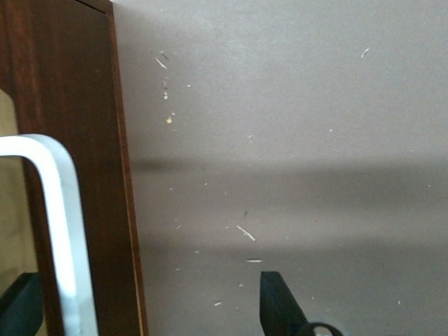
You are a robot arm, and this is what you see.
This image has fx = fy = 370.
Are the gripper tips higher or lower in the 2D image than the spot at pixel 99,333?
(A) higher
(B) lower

(A) higher

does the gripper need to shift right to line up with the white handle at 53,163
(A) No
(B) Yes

(A) No

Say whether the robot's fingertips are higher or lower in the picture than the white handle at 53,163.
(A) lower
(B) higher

(A) lower

